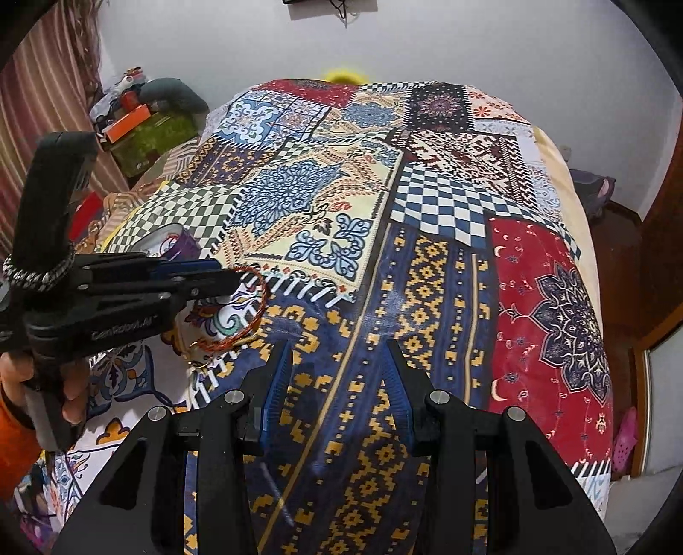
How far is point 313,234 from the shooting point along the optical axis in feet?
0.613

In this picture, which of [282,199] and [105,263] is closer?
[105,263]

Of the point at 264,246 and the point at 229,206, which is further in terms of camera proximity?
the point at 229,206

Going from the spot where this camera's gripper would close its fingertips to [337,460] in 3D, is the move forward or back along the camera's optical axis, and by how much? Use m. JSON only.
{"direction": "back", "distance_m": 0.030}

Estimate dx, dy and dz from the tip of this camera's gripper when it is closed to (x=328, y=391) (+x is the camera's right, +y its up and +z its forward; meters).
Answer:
(-0.003, -0.020, 0.001)

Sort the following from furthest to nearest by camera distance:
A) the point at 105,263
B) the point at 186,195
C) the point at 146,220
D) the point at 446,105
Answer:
the point at 446,105 > the point at 186,195 > the point at 146,220 > the point at 105,263

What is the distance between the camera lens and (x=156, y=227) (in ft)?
1.011

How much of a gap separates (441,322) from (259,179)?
0.258 m

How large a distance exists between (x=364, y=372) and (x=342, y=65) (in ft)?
4.455

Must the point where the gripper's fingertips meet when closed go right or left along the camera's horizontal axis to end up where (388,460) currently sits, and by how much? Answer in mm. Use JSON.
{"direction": "right", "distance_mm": 24}

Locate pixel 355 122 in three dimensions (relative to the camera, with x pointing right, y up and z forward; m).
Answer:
(0.048, 0.336, 0.482)

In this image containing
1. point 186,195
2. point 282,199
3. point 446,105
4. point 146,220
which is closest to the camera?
point 282,199

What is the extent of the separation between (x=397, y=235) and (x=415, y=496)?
0.166m

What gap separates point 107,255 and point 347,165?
0.239 m

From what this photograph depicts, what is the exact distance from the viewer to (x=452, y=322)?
15.0 cm

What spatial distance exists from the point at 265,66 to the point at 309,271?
4.721ft

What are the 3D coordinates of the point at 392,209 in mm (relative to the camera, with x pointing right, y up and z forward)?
(48, 59, 204)

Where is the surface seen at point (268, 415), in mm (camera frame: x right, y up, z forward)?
(-20, -42, 74)

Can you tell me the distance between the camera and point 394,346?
0.112 metres

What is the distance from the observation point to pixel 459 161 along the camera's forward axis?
0.310 meters

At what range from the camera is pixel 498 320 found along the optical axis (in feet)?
0.481

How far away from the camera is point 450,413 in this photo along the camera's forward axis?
0.068 meters

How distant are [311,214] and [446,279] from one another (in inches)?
4.54

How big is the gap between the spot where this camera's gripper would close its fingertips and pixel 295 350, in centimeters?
2.8

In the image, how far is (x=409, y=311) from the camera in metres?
0.159

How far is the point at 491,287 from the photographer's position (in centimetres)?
15.9

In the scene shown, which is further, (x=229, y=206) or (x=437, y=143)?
(x=437, y=143)
